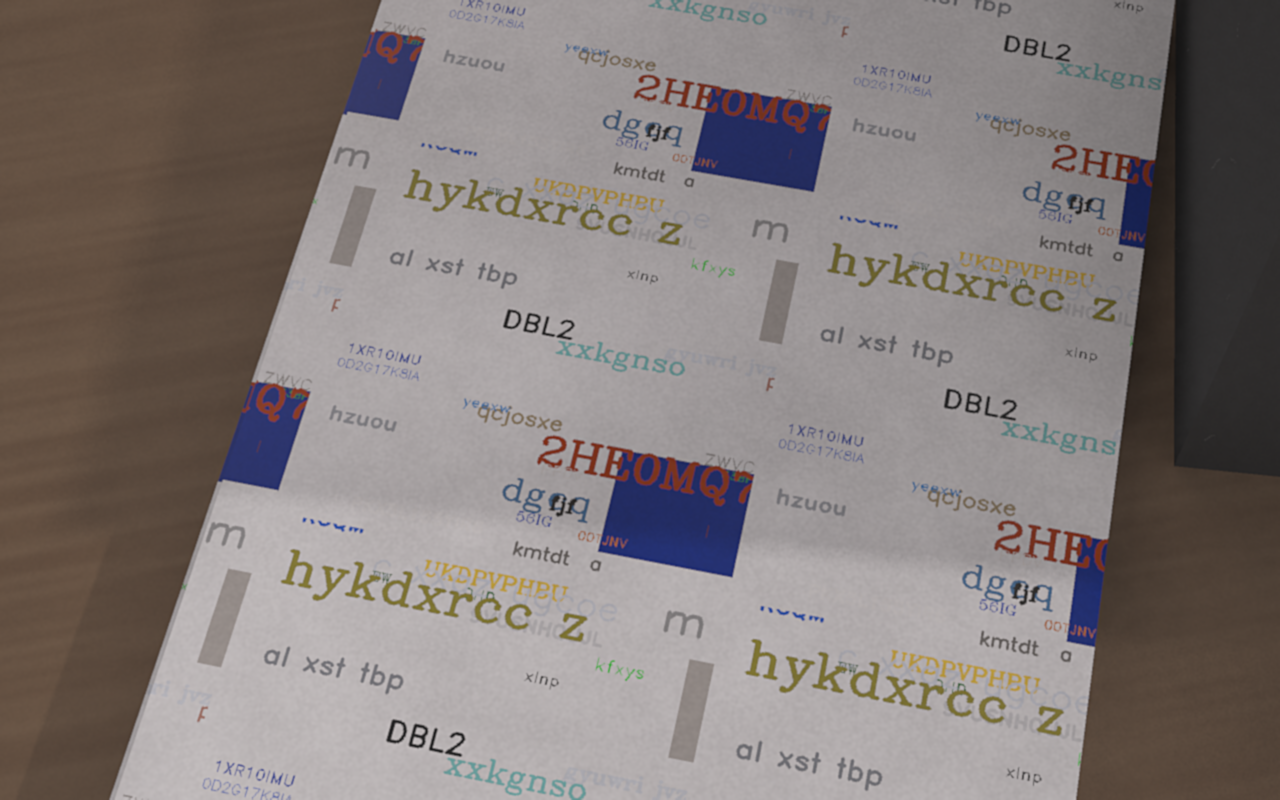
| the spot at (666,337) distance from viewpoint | 0.36 m |
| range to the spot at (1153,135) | 0.37 m |
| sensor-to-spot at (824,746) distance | 0.32 m |
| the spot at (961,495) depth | 0.34 m |
